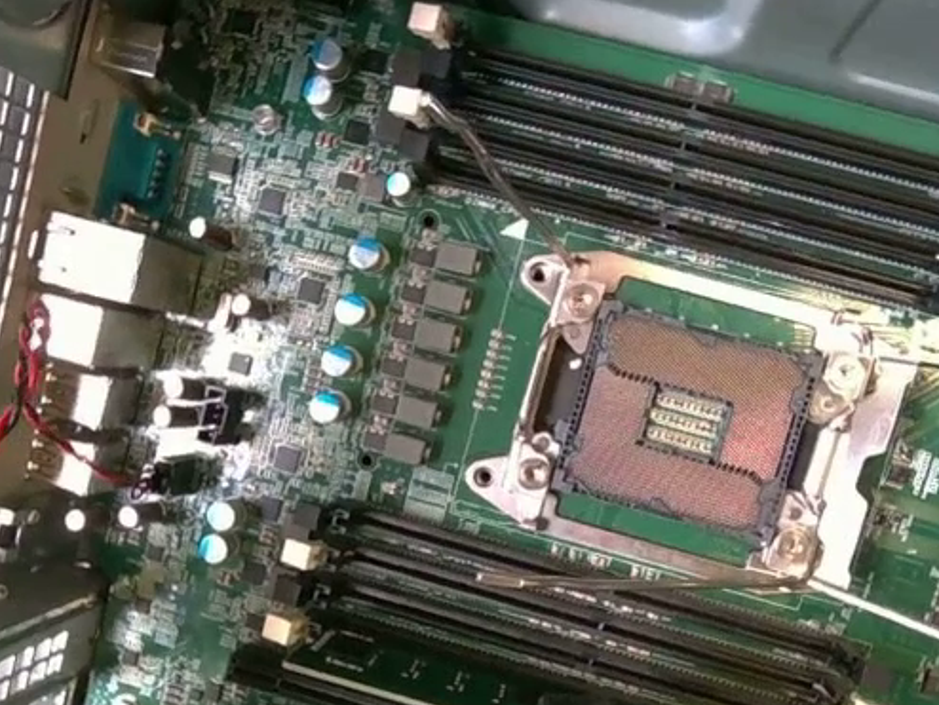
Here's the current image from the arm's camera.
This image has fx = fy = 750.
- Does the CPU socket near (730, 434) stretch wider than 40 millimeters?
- yep
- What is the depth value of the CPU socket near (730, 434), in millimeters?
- ~195 millimeters
